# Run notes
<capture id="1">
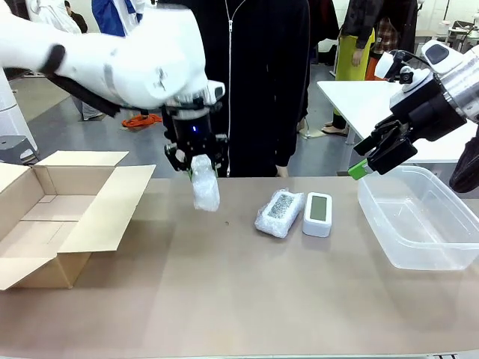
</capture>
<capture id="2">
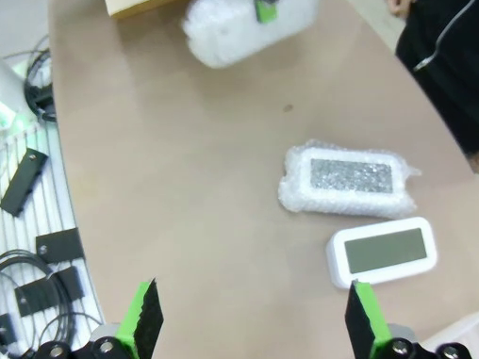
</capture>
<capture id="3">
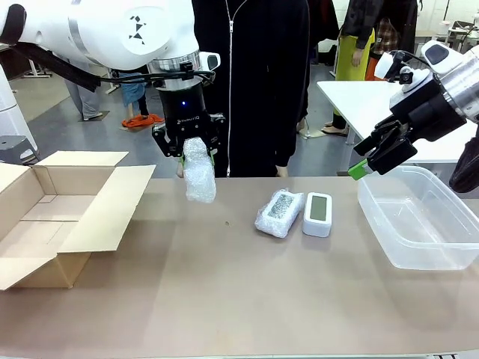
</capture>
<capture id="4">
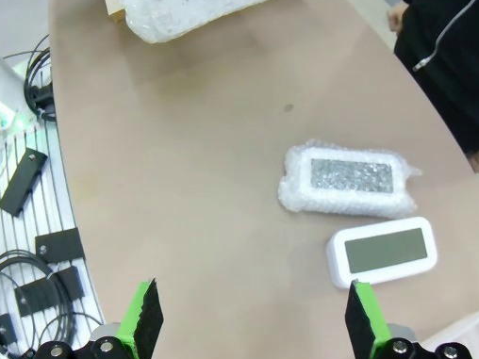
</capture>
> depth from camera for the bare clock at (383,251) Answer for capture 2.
approximately 38.5 centimeters
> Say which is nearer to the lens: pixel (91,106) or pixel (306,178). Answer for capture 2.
pixel (306,178)
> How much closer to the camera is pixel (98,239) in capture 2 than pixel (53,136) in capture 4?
23.4 centimeters
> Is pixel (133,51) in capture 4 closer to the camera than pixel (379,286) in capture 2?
no
